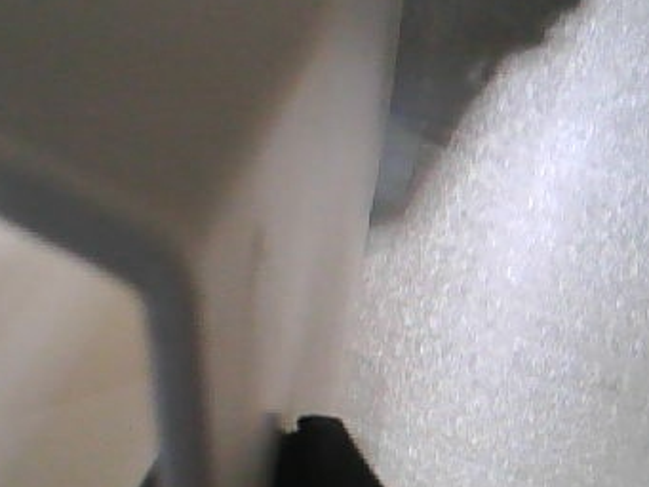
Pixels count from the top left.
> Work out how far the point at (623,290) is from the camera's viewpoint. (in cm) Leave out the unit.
61.9
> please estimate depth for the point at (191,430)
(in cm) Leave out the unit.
10.2
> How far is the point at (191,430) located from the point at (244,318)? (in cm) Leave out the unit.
3.2
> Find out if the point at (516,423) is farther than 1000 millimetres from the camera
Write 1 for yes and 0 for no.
0
